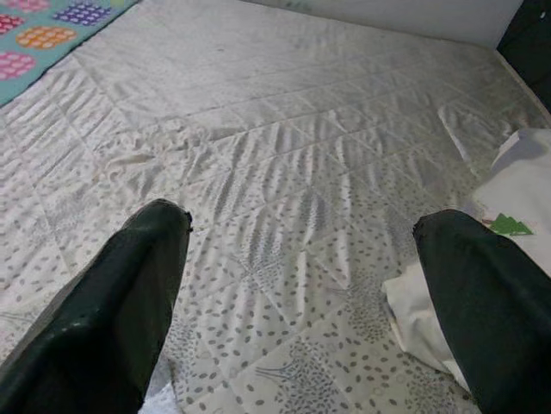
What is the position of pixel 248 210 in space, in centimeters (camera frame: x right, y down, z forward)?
(-4.0, 0.7, 55.0)

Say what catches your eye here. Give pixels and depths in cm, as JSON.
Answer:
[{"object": "pillow", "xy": [516, 198], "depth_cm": 44.5}]

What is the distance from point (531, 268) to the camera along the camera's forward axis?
68 mm

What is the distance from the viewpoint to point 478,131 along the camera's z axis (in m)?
0.817

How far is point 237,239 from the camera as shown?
50.8cm

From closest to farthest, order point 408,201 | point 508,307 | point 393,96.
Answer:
point 508,307, point 408,201, point 393,96

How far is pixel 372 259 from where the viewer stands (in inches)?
20.33

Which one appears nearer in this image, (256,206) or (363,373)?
(363,373)

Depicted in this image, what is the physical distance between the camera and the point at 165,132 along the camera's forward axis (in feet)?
2.173

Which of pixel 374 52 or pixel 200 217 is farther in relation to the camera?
pixel 374 52

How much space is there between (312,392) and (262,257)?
18.0 centimetres

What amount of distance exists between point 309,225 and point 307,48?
67.6cm

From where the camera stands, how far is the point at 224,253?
0.488 m

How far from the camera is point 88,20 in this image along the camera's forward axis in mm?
951

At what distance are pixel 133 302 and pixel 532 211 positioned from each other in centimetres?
48.7

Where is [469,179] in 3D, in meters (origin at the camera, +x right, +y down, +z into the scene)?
(0.382, -0.050, 0.685)

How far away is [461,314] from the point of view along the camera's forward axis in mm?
81

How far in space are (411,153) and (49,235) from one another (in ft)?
2.126
